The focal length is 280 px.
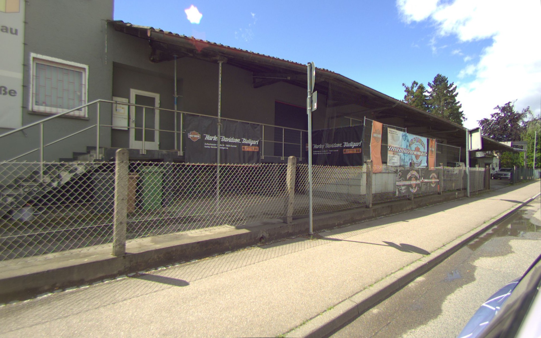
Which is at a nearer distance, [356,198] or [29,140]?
[29,140]

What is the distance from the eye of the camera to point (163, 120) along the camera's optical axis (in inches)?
375

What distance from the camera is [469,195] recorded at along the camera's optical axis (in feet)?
44.8

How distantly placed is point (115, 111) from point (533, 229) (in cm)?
1182

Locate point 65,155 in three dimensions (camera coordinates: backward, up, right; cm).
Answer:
(-733, 26, -527)

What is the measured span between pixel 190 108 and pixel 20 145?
4650mm

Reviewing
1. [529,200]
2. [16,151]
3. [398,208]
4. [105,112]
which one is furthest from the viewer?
[529,200]

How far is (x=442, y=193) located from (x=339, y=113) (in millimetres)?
5881

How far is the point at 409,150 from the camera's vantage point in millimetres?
11851

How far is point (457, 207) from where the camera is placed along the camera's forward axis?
9.68 metres

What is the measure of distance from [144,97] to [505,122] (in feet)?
256

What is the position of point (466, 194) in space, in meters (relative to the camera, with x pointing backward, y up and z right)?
(-13.68, -1.35, 9.78)

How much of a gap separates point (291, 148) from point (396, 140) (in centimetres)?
464

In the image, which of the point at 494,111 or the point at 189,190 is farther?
the point at 494,111

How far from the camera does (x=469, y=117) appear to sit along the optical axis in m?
60.2

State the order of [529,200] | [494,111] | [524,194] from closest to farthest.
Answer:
[529,200]
[524,194]
[494,111]

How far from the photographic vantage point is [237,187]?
36.1ft

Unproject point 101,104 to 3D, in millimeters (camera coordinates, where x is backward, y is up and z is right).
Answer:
(-7882, 1659, -4675)

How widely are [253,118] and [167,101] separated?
342 cm

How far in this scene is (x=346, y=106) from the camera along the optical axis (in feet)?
52.6

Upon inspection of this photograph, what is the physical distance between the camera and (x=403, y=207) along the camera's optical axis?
8.82 m

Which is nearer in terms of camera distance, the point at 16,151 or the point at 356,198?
the point at 16,151

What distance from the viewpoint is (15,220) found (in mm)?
5566
